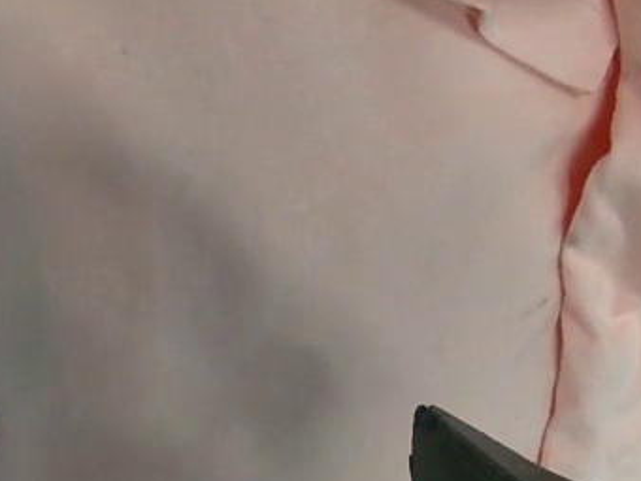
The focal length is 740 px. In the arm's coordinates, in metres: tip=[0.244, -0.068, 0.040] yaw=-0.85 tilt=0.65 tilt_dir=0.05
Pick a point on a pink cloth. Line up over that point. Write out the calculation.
Pink cloth: at (213, 183)
Going straight down, the gripper lands at: (144, 358)
Gap right in the picture ≈ 0.017 m
Gap up in the picture ≈ 0.041 m
Picture right, in the arm's axes = (cos(yaw), sin(yaw)) = (cos(-0.85), sin(-0.85)) = (0.660, -0.751)
Picture up, in the arm's axes = (-sin(yaw), cos(yaw)) = (0.751, 0.660)
Move = gap right * picture right + gap up * picture up = 0.017 * (0.660, -0.751) + 0.041 * (0.751, 0.660) = (0.042, 0.014) m
New position = tip + move = (0.244, -0.068) + (0.042, 0.014) = (0.286, -0.054) m
Length of the move = sqrt(0.042^2 + 0.014^2) = 0.044 m
Lined up already (within 0.02 m)? 0.044 >= 0.02, so no
